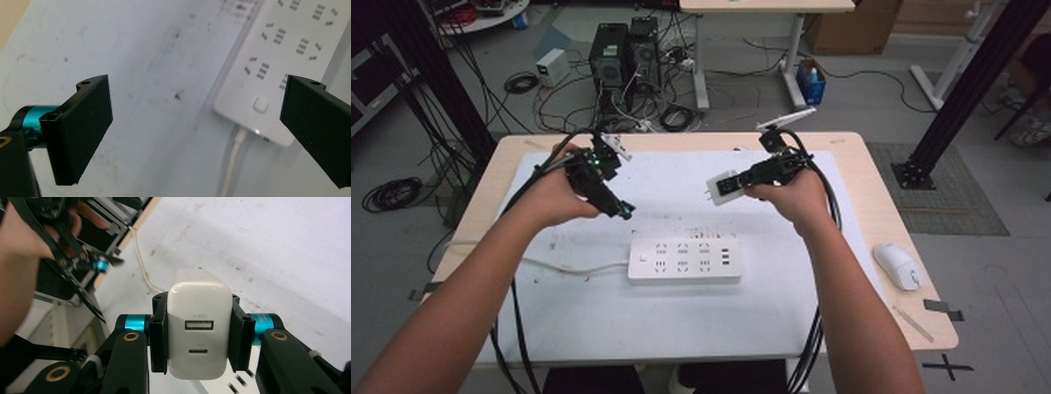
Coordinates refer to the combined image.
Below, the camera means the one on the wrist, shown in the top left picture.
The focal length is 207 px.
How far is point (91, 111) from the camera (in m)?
0.086
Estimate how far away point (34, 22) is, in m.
0.283
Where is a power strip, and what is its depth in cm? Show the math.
Location: (290, 35)
Opposite edges: (253, 24), (330, 59)
Apparent size = √((330 - 253)² + (59 - 24)²) = 85 px
Actual size ≈ 8.5 cm
Depth = focal length · actual size / apparent size = 207 · 8.5 / 85 = 20.7 cm
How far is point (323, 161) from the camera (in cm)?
7.9
